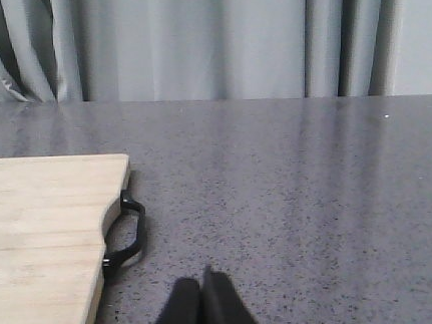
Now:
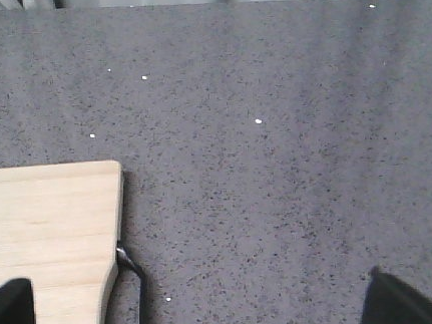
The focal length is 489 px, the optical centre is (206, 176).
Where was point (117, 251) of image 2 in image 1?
[122, 194]
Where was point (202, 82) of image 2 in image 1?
[202, 132]
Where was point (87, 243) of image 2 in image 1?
[96, 188]
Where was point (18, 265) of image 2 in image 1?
[35, 197]
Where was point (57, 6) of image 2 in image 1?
[84, 100]
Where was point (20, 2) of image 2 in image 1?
[55, 95]
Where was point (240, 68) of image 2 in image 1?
[233, 126]
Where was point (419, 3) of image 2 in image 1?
[382, 99]
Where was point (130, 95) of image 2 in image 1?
[140, 137]
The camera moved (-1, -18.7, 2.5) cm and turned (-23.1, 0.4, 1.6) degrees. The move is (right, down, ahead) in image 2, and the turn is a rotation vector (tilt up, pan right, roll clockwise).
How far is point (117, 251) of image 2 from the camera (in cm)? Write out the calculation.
In image 1: (122, 194)
Lens distortion: small
With the camera's turn undone = (122, 194) rotated by (23.1, -0.4, -1.6) degrees = (110, -9)
Disparity in y = -9 − 251 = -260 px
Pixels from centre = -9 − 176 = -185 px
Depth = (focal length × move down − pixels from centre × move ahead) ÷ disparity = (489 × (-18.7) − (-185) × 2.5) ÷ (-260) = (-9144.3 − (-462.5)) ÷ (-260) = -8681.8 ÷ (-260) = 33.4 cm
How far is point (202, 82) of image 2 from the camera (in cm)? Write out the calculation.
In image 1: (202, 132)
Lens distortion: small
With the camera's turn undone = (202, 132) rotated by (23.1, -0.4, -1.6) degrees = (193, -86)
Disparity in y = -86 − 82 = -168 px
Pixels from centre = -86 − 176 = -262 px
Depth = (focal length × move down − pixels from centre × move ahead) ÷ disparity = (489 × (-18.7) − (-262) × 2.5) ÷ (-168) = (-9144.3 − (-655)) ÷ (-168) = -8489.3 ÷ (-168) = 50.5 cm
